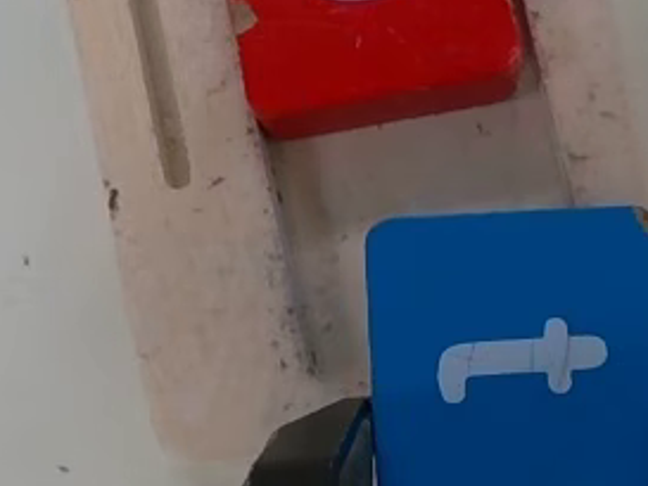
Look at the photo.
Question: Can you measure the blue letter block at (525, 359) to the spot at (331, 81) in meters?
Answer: 0.042 meters

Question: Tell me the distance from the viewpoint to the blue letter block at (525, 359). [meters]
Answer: 0.093 meters

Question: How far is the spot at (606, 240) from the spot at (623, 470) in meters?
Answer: 0.024 meters

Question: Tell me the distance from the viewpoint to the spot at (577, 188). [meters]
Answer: 0.113 meters

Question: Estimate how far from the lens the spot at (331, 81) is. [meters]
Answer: 0.114 meters

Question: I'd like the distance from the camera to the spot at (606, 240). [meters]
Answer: 0.095 meters

